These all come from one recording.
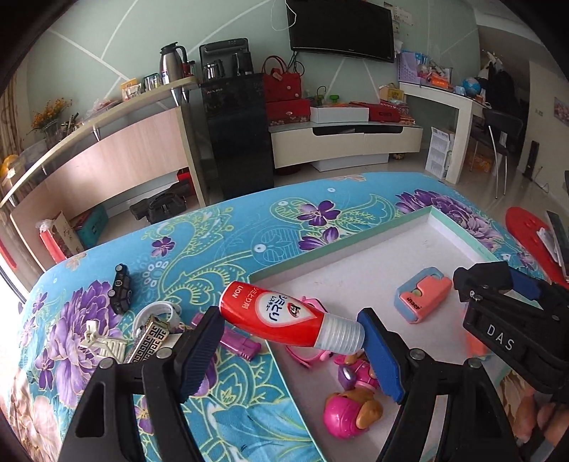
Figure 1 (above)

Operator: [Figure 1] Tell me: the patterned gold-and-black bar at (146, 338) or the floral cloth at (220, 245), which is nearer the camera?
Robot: The patterned gold-and-black bar
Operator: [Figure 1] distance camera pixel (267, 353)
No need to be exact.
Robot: 0.19 m
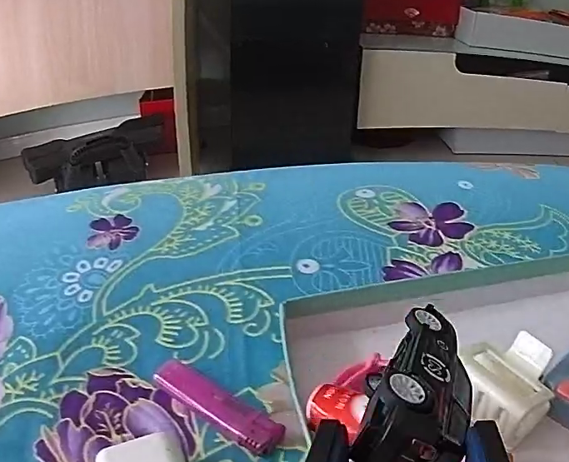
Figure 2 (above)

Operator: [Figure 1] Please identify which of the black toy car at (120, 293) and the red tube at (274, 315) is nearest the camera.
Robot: The red tube
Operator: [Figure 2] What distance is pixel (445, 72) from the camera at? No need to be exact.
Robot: 1.32 m
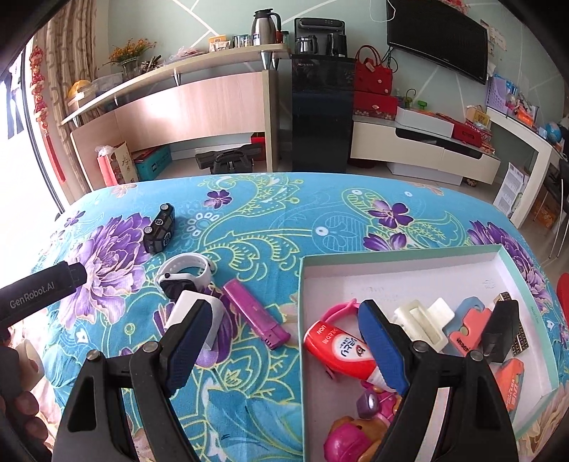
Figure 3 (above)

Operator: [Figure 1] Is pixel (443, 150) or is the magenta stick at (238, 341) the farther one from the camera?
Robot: Pixel (443, 150)
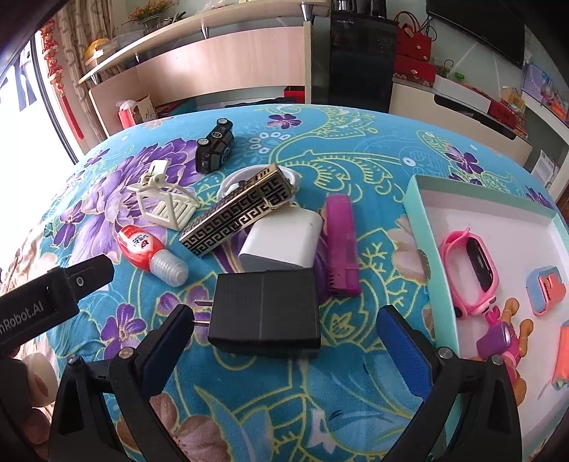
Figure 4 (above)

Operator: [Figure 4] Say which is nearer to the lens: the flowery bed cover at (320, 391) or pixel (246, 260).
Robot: The flowery bed cover at (320, 391)
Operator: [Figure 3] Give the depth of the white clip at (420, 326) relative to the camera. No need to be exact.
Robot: 0.14 m
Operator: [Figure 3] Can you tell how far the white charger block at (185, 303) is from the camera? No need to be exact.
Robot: 0.17 m
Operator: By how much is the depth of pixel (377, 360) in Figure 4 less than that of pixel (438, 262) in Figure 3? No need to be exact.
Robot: 0.11 m
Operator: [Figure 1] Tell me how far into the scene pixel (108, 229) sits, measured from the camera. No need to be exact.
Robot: 1.18 m
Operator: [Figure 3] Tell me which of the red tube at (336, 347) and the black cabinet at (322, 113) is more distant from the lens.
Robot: The black cabinet
